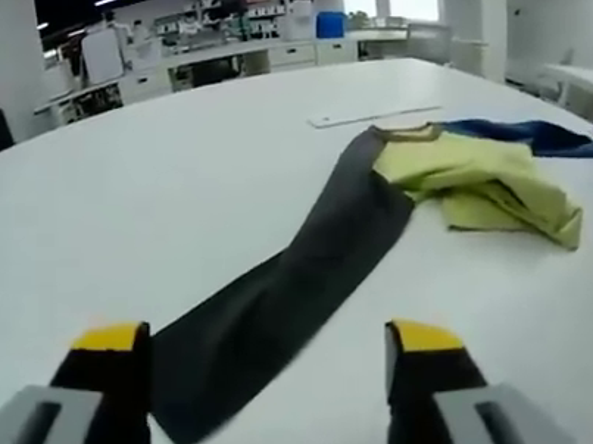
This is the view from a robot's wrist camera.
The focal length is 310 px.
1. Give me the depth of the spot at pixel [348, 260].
The scene depth at the spot at pixel [348, 260] is 10.2 inches.
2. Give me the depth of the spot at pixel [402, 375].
The scene depth at the spot at pixel [402, 375] is 3.3 inches.
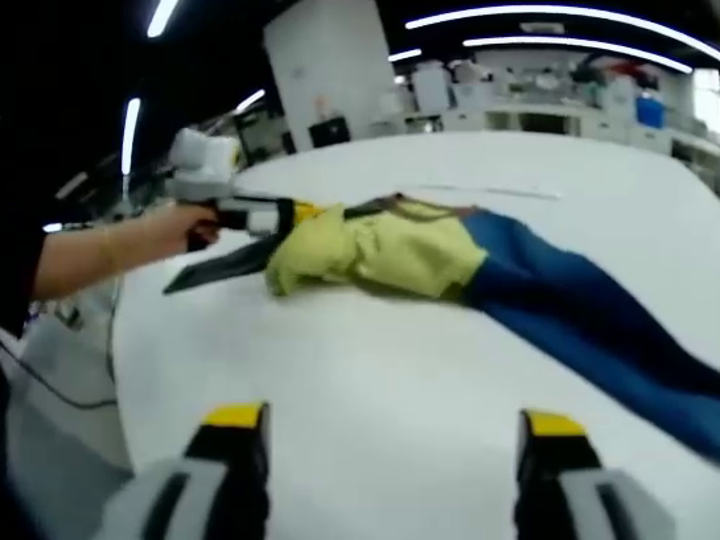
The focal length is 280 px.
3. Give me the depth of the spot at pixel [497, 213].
The scene depth at the spot at pixel [497, 213] is 12.0 inches.
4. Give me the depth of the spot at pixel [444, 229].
The scene depth at the spot at pixel [444, 229] is 12.4 inches.
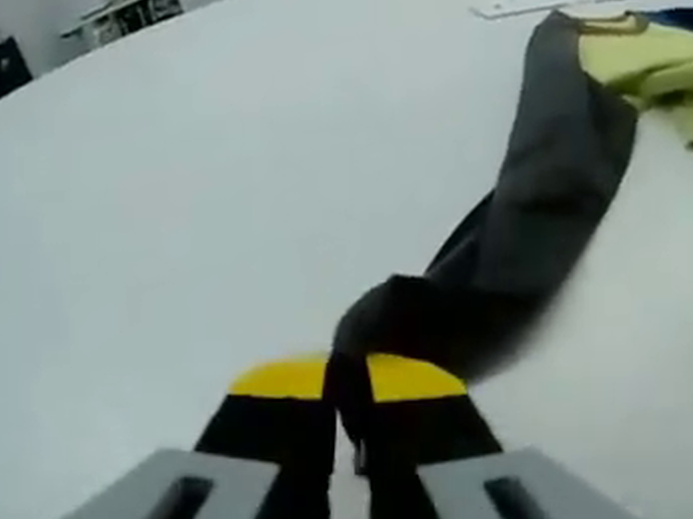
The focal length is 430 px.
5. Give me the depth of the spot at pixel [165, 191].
The scene depth at the spot at pixel [165, 191] is 12.1 inches.
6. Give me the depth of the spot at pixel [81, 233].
The scene depth at the spot at pixel [81, 233] is 11.6 inches.
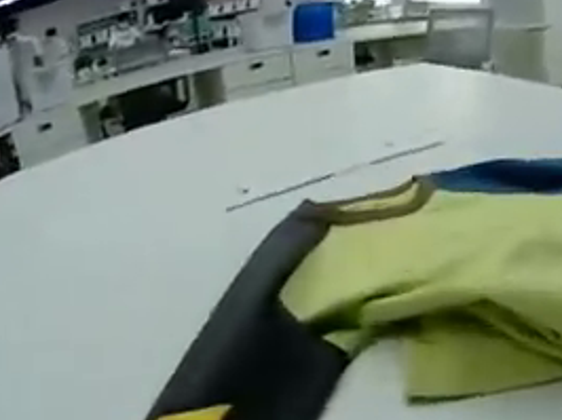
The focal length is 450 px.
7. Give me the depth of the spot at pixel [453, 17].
The scene depth at the spot at pixel [453, 17] is 99.1 inches.
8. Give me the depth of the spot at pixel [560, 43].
The scene depth at the spot at pixel [560, 43] is 143.1 inches.
